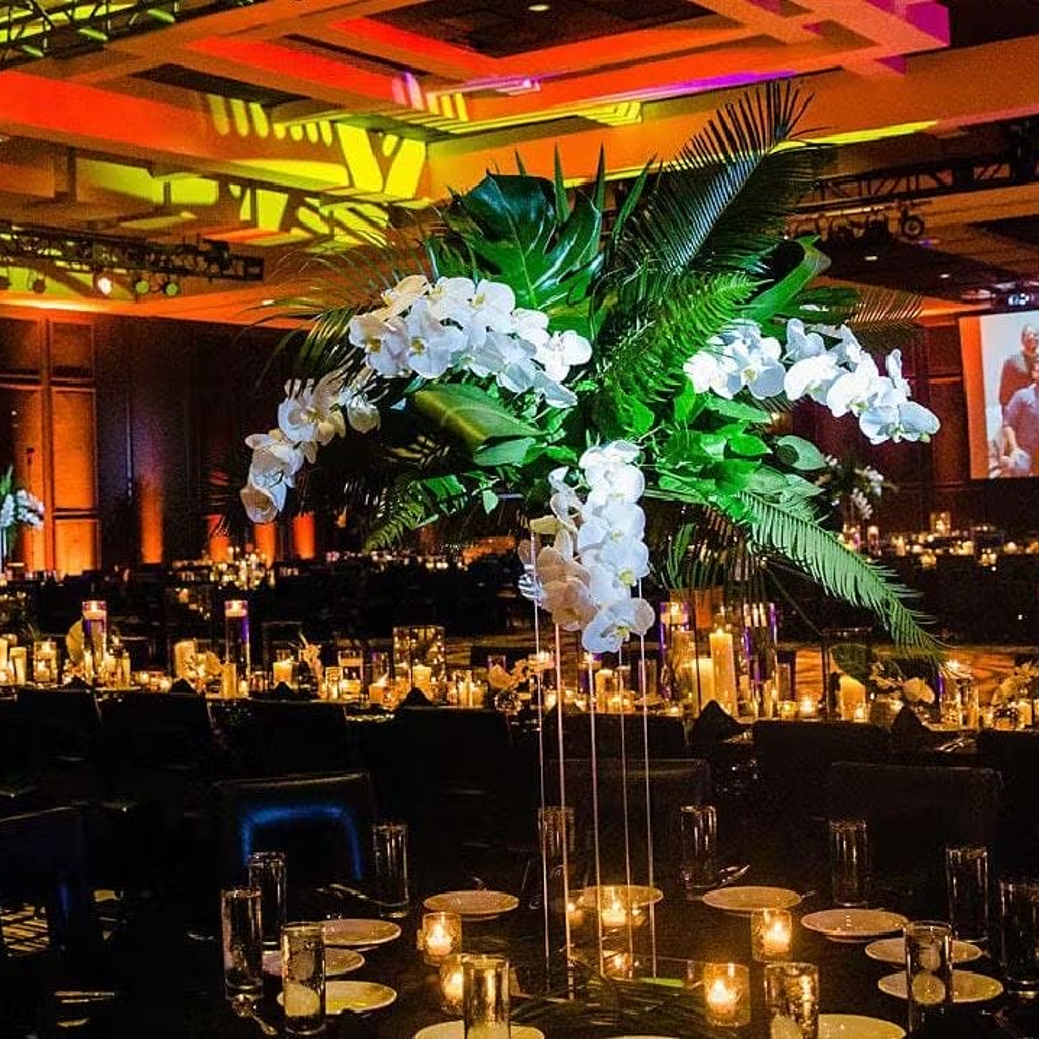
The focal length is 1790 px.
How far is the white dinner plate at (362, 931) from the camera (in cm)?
284.8
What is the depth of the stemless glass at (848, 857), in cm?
294.9
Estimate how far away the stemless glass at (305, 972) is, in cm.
227.5
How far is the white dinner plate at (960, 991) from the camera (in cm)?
245.3
